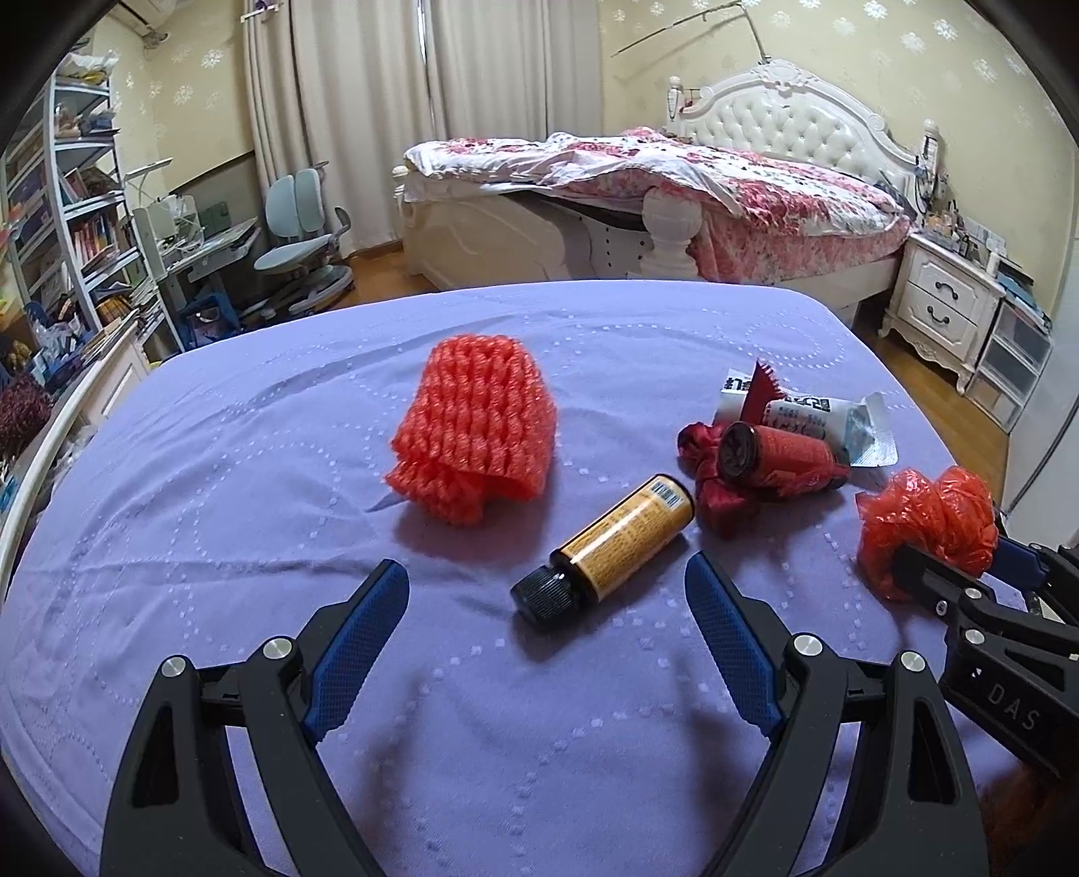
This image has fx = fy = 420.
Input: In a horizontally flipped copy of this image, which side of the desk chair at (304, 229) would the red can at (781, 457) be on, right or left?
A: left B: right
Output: A
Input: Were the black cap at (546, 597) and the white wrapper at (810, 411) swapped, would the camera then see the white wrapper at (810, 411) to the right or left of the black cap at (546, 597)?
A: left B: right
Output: A
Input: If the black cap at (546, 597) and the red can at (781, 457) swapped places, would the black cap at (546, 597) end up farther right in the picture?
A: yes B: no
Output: A
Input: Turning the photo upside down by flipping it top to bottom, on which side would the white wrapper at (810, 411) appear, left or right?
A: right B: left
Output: A
